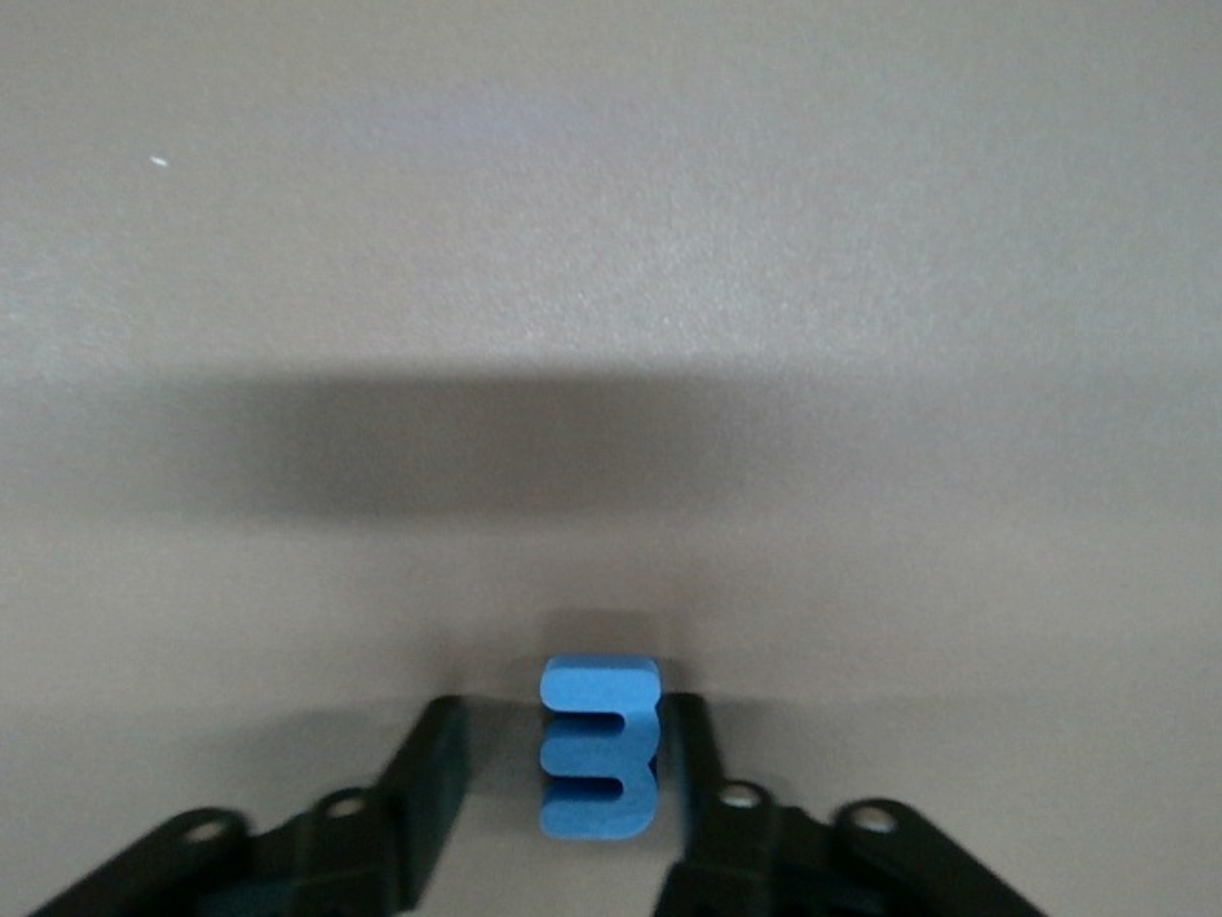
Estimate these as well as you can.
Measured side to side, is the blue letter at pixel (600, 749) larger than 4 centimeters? No.
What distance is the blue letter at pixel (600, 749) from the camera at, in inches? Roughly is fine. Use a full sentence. The depth of the blue letter at pixel (600, 749) is 6 inches.
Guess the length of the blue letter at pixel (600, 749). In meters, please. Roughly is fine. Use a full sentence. In real life, the blue letter at pixel (600, 749) is about 0.04 meters long.
